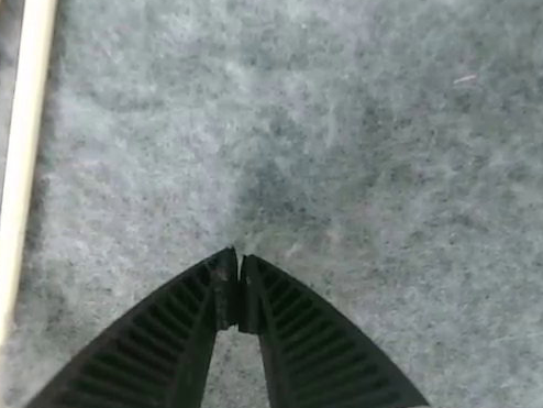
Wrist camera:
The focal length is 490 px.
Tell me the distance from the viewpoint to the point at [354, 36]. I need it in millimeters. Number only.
109
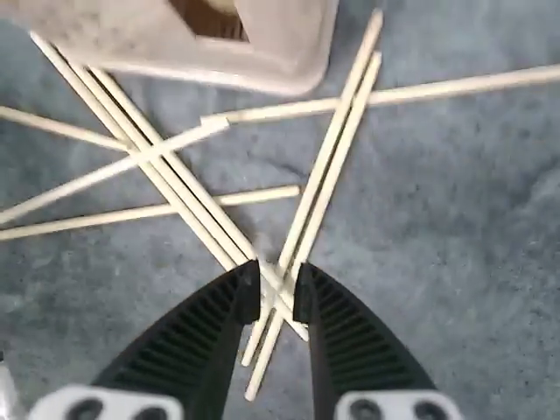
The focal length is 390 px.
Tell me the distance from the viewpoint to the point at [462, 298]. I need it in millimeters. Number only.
204
